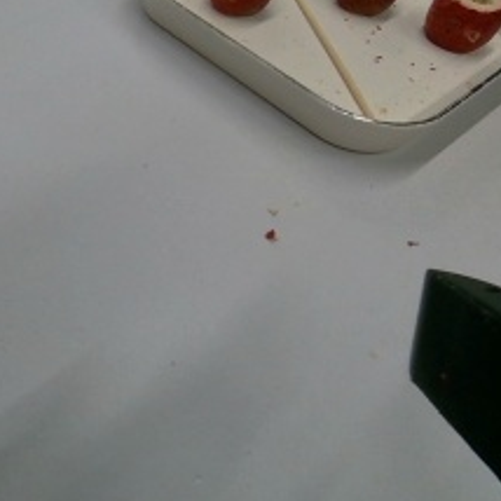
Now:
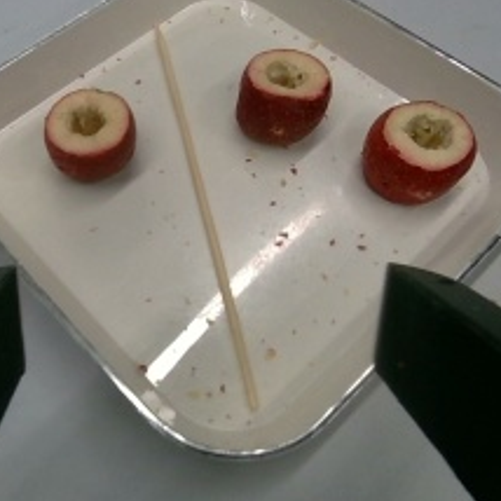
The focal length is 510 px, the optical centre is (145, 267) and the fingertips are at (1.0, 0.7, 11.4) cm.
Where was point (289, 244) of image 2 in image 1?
[383, 61]
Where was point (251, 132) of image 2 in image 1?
out of view
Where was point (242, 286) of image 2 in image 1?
[355, 73]
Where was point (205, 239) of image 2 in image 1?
[324, 51]
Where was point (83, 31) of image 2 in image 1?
out of view
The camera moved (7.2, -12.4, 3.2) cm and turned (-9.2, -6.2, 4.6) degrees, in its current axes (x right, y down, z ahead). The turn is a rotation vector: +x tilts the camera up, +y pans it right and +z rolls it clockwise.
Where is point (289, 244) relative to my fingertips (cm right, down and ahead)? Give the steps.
Same point in image 1: (383, 61)
Lens distortion: small
Corrected for the turn = (383, 61) rotated by (9.2, 6.2, -4.6) degrees = (456, -83)
Shift in y = -83 - 244 = -327 px
Pixels from centre = -83 - 267 = -350 px
Depth = (focal length * move down - pixels from centre * move ahead) / shift = (510 * (-12.4) - (-350) * 3.2) / (-327) = (-6324 - (-1120)) / (-327) = -5204 / (-327) = 15.9 cm
Right of the camera = (x - centre x) * depth / focal length = (289 - 145) * 15.9 / 510 = 4.5 cm
Down from the camera = (y - centre y) * depth / focal length = (244 - 267) * 15.9 / 510 = -0.7 cm
Offset = (right, down, depth) - fingertips = (4.5, -0.7, 15.9) - (1.0, 0.7, 11.4) = (3.5, -1.4, 4.5) cm
Would the fingertips close on that exact spot? no
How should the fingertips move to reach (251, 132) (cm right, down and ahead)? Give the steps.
Same point in image 1: out of view, so can't triangulate
Depth by eye ≈ 16.7 cm
Right of the camera = (x - centre x) * depth / focal length = (251 - 145) * 16.7 / 510 = 3.5 cm
Down from the camera = (y - centre y) * depth / focal length = (132 - 267) * 16.7 / 510 = -4.4 cm
Offset = (right, down, depth) - fingertips = (3.5, -4.4, 16.7) - (1.0, 0.7, 11.4) = (2.5, -5.1, 5.3) cm
Would the fingertips close on that exact spot? no
